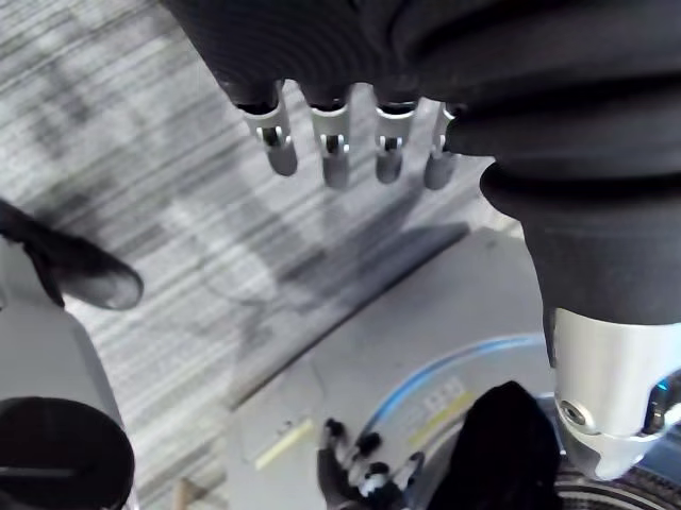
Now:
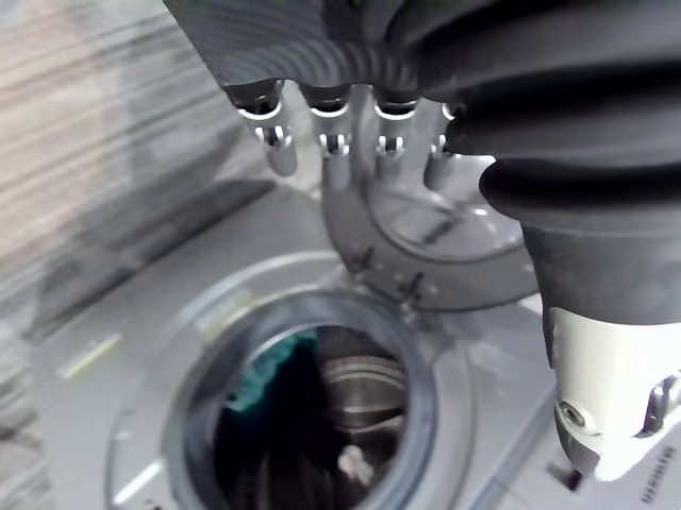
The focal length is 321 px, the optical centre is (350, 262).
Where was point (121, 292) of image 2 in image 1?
[311, 366]
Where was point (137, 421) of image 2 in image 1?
out of view
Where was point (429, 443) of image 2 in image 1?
out of view
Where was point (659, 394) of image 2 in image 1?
on the gripper
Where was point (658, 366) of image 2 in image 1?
on the gripper
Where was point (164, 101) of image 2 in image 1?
[357, 150]
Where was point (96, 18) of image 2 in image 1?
hidden
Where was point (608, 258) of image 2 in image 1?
on the gripper
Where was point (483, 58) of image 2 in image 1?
on the gripper
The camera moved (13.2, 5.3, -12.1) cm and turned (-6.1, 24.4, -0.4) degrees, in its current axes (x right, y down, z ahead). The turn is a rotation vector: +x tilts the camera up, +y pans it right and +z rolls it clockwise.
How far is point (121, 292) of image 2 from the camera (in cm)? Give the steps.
Match in image 1: (311, 366)
Lens distortion: small
With the camera's turn undone = (311, 366) rotated by (6.1, -24.4, 0.4) degrees = (158, 341)
Disparity in y = 341 - 292 = 49 px
Pixels from centre = 341 - 262 = 79 px
Depth = (focal length * move down - pixels from centre * move ahead) / disparity = (321 * 5.3 - 79 * (-12.1)) / 49 = (1701.3 - (-955.9)) / 49 = 2657.2 / 49 = 54.2 cm
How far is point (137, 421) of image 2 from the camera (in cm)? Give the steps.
Match in image 1: out of view, so can't triangulate
Depth by eye ~ 38.6 cm
